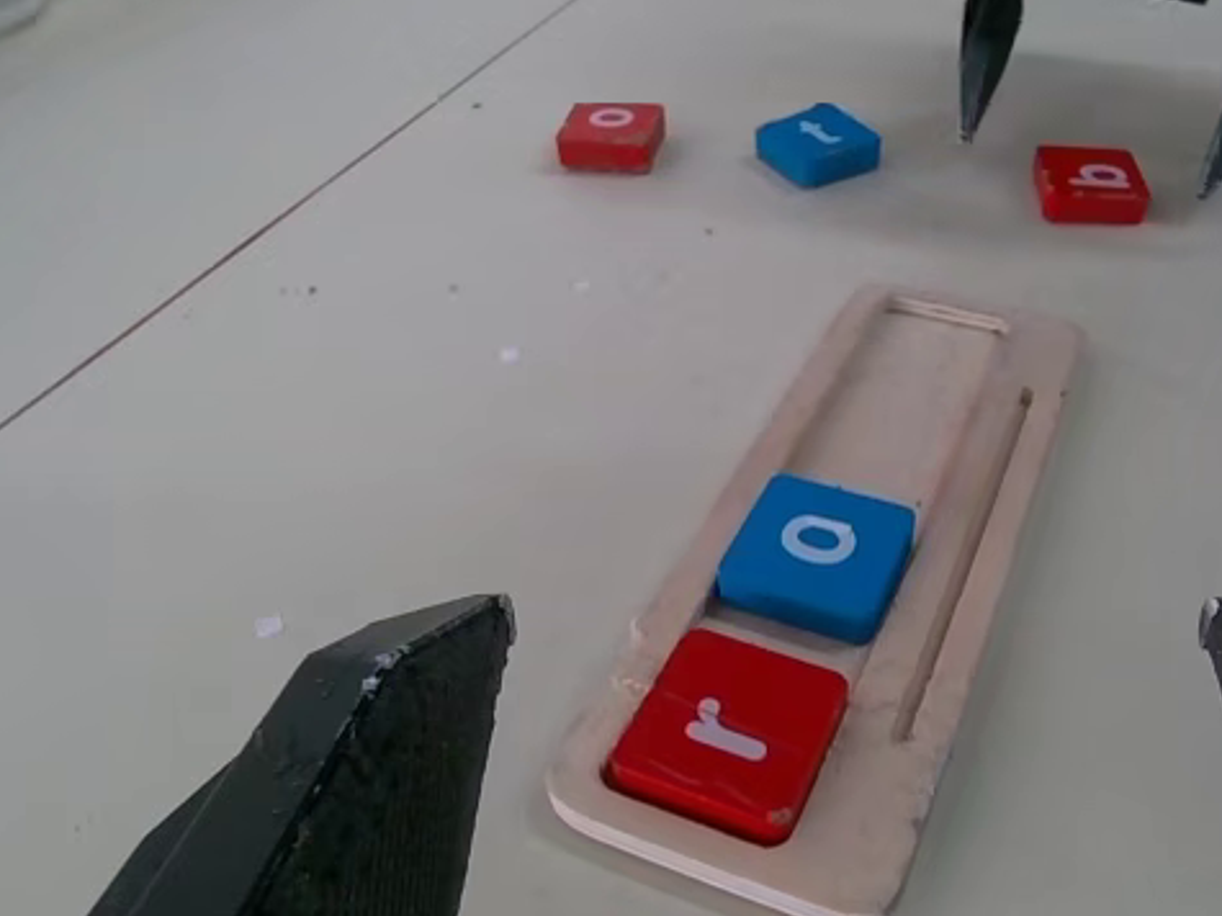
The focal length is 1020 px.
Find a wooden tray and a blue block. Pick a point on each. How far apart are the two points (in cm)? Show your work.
Wooden tray: at (924, 402), depth: about 24.3 cm
Blue block: at (814, 562), depth: about 19.6 cm
Gap across the image: about 4.8 cm
Depth gap = 24.3 - 19.6 = 4.7 cm
Distance = sqrt(gap across the image^2 + depth gap^2) = sqrt(4.8^2 + 4.7^2) = 6.7 cm
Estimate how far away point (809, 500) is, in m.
0.208
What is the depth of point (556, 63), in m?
0.395
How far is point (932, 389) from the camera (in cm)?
24.7
